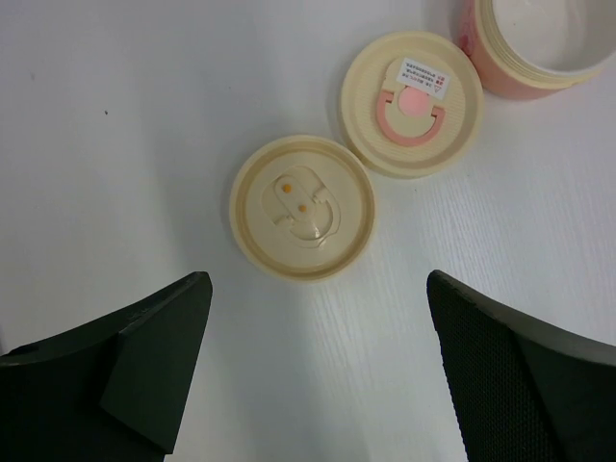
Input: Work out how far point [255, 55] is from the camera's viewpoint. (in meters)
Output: About 0.305 m.
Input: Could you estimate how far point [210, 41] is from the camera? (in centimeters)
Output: About 30.3 cm.
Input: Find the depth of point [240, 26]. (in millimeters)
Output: About 303 mm.
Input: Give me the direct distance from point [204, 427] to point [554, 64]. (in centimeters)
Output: About 41.5 cm.
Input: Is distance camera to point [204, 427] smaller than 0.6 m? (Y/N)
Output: Y.
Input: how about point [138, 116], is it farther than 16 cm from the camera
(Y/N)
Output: Y.
